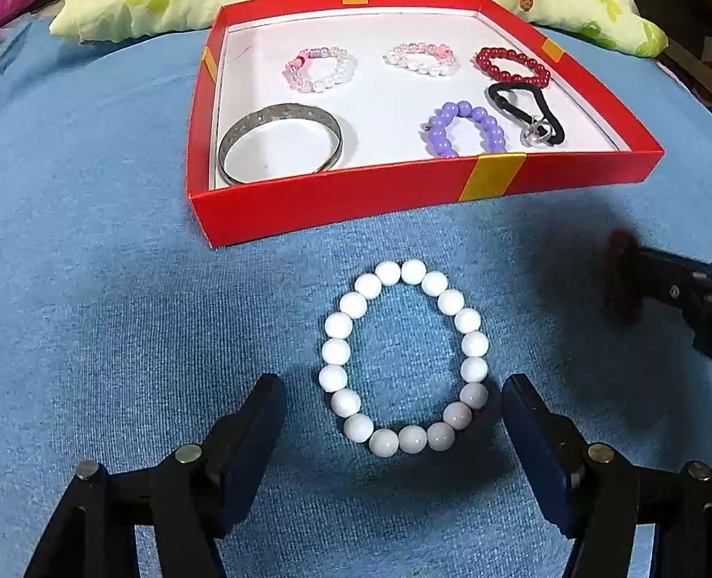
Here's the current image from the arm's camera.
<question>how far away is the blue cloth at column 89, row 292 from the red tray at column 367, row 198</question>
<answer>approx 13.2 cm</answer>
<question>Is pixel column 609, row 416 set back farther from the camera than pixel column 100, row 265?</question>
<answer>No</answer>
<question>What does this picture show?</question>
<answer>It shows a gripper over a beaded bracelet on blue fabric, with an open box of other bracelets behind it.</answer>
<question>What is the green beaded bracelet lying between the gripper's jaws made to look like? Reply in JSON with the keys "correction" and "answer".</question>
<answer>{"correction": "The beaded bracelet between the jaws is white, not green.", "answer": "It is a loop of smooth, round white beads."}</answer>
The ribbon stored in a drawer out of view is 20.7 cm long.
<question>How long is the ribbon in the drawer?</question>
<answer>The ribbon is 20.7 cm long.</answer>
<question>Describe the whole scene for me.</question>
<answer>A loop of round beads lies on a blue cloth between two black gripper jaws. Behind it is a shallow red box with a white inside, holding several bracelets and a metal bangle. Part of another black mechanical arm reaches in from the right, and patterned yellowish fabric shows at the back.</answer>
